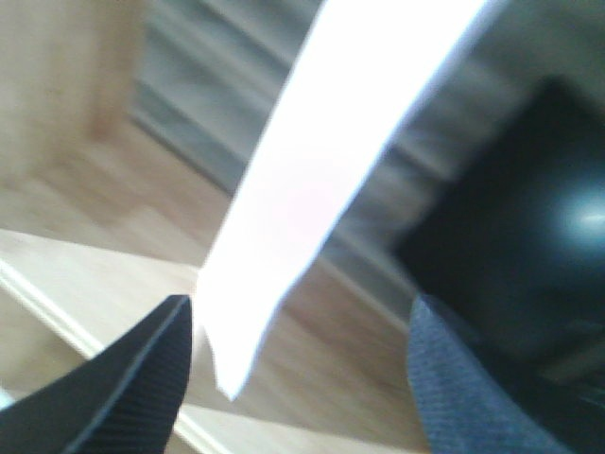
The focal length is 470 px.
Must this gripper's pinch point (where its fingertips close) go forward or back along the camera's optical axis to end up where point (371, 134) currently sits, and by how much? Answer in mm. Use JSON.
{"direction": "forward", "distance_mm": 75}

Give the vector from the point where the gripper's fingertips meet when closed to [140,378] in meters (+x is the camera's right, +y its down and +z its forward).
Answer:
(-0.028, -0.001, -0.037)

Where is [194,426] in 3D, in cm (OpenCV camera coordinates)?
(-11.7, 23.5, 51.7)

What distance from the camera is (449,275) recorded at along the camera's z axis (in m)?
0.58

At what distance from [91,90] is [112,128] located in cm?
10.1

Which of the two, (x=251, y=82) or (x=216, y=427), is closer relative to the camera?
(x=216, y=427)

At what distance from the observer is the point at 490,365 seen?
0.283 feet

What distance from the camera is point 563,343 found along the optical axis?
484mm

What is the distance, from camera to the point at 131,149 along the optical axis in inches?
28.80

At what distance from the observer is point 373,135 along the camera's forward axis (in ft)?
0.64

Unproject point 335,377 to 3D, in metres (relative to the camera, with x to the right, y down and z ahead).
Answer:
(0.043, 0.212, 0.600)

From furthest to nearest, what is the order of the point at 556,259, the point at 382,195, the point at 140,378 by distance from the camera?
the point at 382,195 > the point at 556,259 > the point at 140,378

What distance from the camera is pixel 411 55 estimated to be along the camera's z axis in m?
0.17

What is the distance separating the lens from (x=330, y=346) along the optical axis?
2.053 ft

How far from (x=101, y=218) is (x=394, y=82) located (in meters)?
0.56

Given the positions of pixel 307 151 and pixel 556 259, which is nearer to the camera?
pixel 307 151

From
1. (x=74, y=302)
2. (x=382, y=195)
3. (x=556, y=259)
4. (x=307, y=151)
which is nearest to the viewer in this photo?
(x=307, y=151)

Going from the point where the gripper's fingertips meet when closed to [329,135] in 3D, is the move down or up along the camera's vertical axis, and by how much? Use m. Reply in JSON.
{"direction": "up", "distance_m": 0.065}

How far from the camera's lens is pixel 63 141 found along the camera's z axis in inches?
25.45

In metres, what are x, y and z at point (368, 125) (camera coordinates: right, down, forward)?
(0.028, -0.036, 0.195)

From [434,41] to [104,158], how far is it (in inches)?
25.01

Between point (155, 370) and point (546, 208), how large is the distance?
464 mm

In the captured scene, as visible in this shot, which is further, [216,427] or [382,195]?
[382,195]

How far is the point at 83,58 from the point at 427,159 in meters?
0.46

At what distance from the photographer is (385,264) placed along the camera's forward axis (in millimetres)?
750

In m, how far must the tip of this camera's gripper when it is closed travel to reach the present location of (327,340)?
0.53

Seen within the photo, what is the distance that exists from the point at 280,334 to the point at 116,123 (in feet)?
1.35
